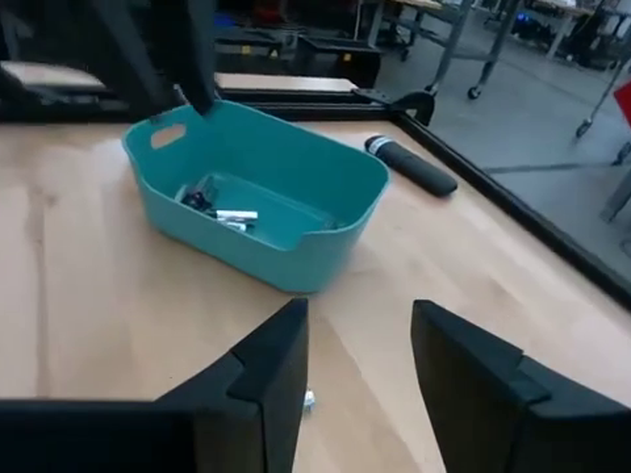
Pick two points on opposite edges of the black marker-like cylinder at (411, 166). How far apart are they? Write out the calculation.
Real span ≈ 13.8 cm
Endpoints: (366, 139), (452, 191)
Span in the image = √((452 − 366)² + (191 − 139)²) = 100 px
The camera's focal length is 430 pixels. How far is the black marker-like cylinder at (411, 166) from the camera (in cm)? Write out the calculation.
Distance from the camera = focal length × real span ÷ span in the image = 430 × 13.8 ÷ 100 = 59.3 cm
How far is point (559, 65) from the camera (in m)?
5.145
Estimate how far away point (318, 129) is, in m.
0.626
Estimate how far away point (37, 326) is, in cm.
27.7
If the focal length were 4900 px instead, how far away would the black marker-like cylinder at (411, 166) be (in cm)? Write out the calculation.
Distance from the camera = focal length × real span ÷ span in the image = 4900 × 13.8 ÷ 100 = 676.2 cm
